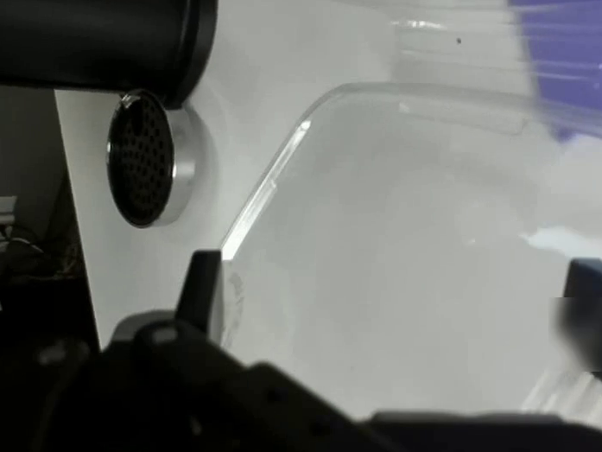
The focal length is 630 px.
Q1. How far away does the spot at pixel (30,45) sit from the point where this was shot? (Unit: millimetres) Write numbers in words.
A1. three hundred fifty-three millimetres

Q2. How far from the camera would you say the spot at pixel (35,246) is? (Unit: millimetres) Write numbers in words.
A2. two thousand one hundred eighty-eight millimetres

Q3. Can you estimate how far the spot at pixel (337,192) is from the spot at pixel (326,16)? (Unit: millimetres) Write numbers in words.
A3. eighty-nine millimetres

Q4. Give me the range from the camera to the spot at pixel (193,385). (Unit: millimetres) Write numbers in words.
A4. ninety-eight millimetres

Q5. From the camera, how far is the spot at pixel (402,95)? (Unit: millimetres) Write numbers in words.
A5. two hundred eighty-eight millimetres

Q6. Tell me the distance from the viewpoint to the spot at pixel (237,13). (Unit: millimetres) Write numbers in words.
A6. three hundred sixty-eight millimetres

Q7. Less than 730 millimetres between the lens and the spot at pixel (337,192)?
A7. yes

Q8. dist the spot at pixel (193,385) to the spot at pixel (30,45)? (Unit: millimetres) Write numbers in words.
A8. three hundred seventeen millimetres

